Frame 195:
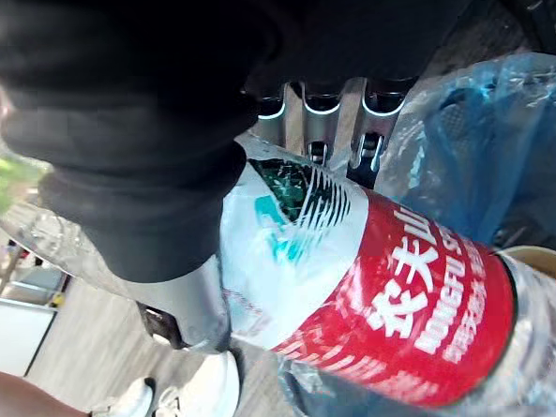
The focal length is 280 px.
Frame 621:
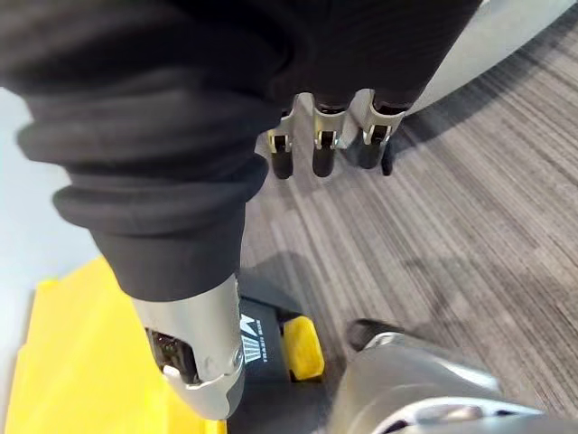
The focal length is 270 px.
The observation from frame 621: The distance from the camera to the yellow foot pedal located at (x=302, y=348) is 533 millimetres.
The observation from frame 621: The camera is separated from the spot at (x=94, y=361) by 287 millimetres.
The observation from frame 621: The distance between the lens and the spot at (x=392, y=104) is 96 millimetres.
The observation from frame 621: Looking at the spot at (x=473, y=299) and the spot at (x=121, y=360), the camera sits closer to the spot at (x=121, y=360).
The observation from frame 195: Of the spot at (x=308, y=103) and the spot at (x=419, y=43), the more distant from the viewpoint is the spot at (x=308, y=103).
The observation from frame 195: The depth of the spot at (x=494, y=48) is 432 millimetres.
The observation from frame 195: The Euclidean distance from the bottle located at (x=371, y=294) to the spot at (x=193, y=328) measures 54 millimetres.
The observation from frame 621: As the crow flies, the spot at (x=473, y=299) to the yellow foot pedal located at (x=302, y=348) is 326 millimetres.
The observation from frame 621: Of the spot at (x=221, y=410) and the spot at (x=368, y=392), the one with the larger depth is the spot at (x=368, y=392).
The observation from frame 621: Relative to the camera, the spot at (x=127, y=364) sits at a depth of 261 millimetres.
